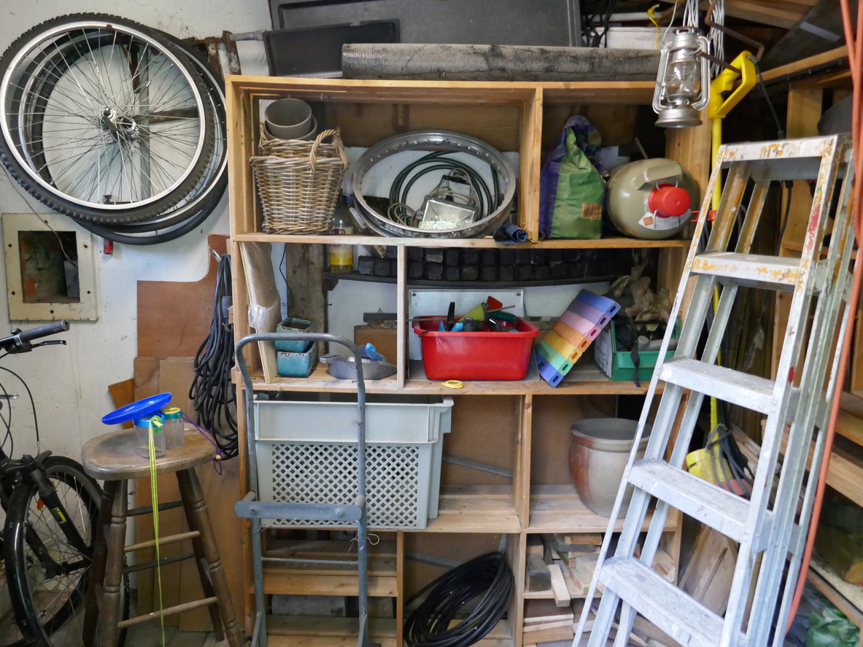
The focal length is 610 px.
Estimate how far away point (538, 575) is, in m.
2.23
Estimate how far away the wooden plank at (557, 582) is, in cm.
217.6
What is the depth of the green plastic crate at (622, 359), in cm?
210.5
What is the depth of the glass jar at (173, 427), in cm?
187.5
